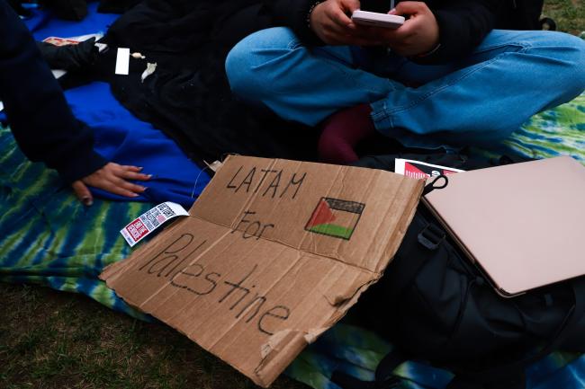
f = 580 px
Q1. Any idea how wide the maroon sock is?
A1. 89 millimeters.

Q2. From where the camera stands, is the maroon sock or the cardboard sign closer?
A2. The cardboard sign.

